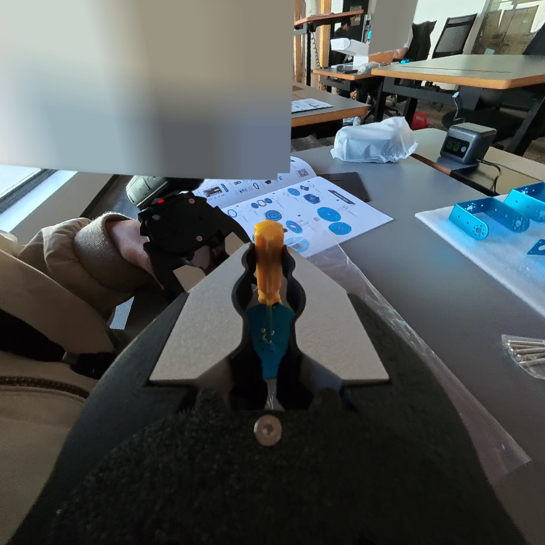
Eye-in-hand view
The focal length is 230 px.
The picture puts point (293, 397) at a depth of 199 mm.
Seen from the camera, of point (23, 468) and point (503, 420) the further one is point (503, 420).
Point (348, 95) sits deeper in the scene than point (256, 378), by 2476 mm.
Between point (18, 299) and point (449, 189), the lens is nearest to point (18, 299).
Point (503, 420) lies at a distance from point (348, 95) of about 3413 mm.
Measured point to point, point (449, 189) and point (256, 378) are 466 mm apart.
